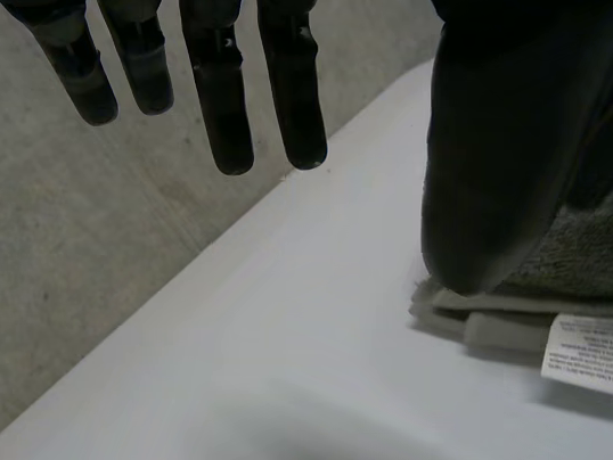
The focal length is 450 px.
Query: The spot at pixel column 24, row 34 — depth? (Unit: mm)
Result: 584 mm
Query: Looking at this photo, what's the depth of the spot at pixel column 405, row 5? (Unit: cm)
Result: 105.3 cm
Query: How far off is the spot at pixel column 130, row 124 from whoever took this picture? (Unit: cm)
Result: 66.7 cm
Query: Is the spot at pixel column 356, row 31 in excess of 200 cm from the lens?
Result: No
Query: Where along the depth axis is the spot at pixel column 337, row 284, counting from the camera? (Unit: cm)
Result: 41.4 cm
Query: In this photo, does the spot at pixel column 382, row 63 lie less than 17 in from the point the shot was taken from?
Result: No
